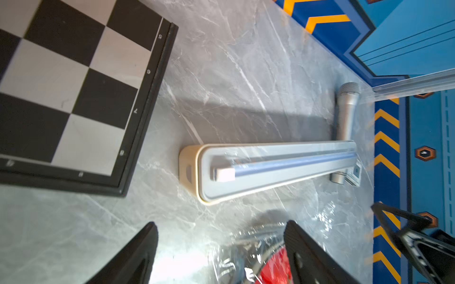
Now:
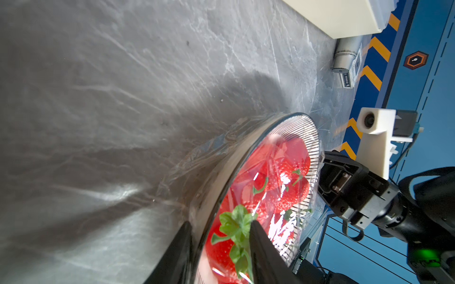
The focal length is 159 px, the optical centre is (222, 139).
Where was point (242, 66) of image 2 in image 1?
[260, 211]
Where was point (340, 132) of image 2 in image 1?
[365, 220]
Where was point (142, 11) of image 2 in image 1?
[220, 212]
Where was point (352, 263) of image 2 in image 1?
out of view
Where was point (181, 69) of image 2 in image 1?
[232, 225]
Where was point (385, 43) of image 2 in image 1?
[391, 136]
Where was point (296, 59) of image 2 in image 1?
[295, 191]
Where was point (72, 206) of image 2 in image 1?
out of view
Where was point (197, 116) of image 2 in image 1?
[238, 243]
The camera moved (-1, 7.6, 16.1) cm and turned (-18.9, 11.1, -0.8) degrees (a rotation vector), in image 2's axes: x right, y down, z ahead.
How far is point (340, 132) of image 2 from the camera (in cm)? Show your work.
In image 1: (365, 220)
Lens distortion: small, but non-square pixels can throw off triangulation
Depth by eye ≈ 46.7 cm
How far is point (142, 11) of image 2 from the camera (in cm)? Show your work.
In image 1: (220, 212)
Lens distortion: small, but non-square pixels can throw off triangulation
Depth by eye ≈ 7.7 cm
